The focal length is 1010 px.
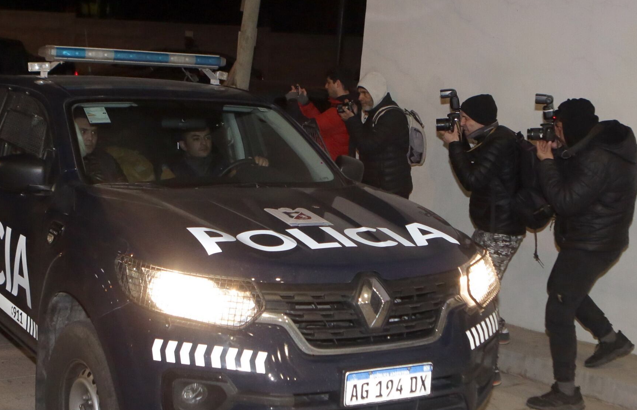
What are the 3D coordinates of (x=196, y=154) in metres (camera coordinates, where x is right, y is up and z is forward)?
(-0.63, 0.26, 5.21)

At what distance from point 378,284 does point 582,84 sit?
11.8 ft

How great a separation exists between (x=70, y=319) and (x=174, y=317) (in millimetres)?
777

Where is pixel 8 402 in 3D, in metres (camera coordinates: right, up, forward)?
(-1.74, -1.11, 5.57)

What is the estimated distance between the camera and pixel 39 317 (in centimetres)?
468

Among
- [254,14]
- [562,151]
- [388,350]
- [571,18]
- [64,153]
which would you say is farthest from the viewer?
[254,14]

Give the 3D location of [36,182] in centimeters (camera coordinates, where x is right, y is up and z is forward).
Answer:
(-130, 11, 461)

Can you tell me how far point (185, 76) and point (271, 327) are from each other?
4164mm

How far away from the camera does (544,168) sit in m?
5.95

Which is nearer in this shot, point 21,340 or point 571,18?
point 21,340

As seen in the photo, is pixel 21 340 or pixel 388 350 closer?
pixel 388 350

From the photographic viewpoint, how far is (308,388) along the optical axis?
12.7 ft

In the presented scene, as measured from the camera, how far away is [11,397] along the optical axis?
5.66 meters

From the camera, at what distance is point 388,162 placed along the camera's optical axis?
7662 mm

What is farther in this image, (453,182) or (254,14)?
(254,14)

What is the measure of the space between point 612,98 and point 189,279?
4.04 m

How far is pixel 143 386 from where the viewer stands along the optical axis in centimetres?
387

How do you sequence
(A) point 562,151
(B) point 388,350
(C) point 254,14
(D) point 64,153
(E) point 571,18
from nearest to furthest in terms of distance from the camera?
(B) point 388,350 < (D) point 64,153 < (A) point 562,151 < (E) point 571,18 < (C) point 254,14

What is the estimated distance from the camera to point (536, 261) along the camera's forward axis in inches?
294

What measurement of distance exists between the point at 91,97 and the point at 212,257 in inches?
60.6

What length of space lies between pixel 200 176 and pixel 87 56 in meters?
1.30

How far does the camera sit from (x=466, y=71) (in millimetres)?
7913

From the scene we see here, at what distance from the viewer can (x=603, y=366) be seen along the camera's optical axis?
658cm
